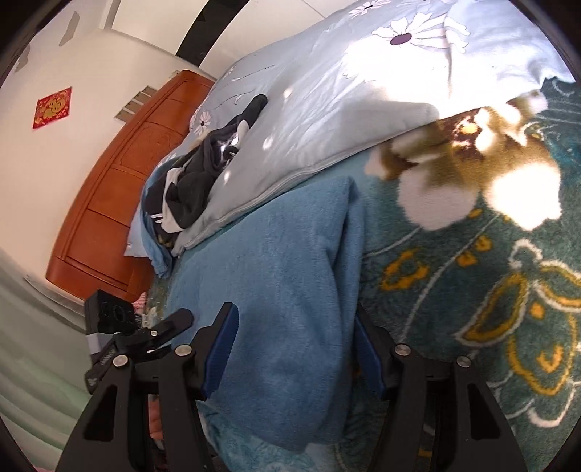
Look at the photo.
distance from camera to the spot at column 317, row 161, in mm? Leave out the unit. 183
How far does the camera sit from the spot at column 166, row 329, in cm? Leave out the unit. 16.0
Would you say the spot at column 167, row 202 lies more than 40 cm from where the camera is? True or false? true
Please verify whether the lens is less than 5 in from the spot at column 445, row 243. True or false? true
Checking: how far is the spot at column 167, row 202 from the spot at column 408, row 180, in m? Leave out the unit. 0.542
